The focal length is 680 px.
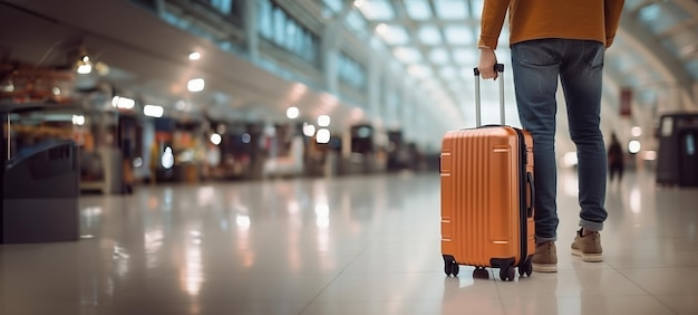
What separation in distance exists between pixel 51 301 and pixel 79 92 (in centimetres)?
981

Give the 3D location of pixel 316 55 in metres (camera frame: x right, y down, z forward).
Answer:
(-1.27, -3.95, 26.20)

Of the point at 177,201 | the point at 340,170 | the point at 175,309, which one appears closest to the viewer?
the point at 175,309

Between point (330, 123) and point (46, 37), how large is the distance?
29.9m

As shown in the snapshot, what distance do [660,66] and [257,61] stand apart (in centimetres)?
1072

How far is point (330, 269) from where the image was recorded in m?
4.06

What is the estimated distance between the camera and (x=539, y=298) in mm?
2986

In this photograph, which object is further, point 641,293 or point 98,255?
point 98,255

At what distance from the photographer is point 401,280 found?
11.8 ft

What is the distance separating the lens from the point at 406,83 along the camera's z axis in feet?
167

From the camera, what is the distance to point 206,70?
1819 centimetres

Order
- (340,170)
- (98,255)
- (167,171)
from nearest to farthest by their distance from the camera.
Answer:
(98,255) → (167,171) → (340,170)

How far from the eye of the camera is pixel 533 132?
378 centimetres

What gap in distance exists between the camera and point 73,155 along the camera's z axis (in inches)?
256

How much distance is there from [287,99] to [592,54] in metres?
19.6

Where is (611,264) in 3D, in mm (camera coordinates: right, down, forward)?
(1550, 629, 3996)

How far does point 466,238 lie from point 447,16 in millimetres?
27944

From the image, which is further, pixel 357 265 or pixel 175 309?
pixel 357 265

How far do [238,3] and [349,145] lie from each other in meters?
27.8

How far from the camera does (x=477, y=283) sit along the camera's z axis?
3.44m

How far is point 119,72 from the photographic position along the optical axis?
13750 millimetres

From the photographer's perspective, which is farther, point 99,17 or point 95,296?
point 99,17

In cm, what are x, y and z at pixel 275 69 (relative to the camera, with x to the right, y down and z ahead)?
(-226, -271, 2092)
